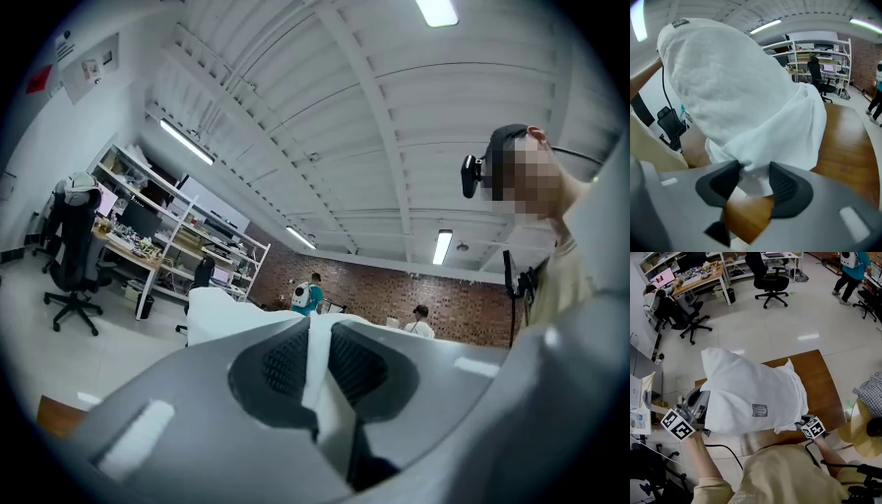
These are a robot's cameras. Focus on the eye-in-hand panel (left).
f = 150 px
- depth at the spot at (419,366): 6 cm
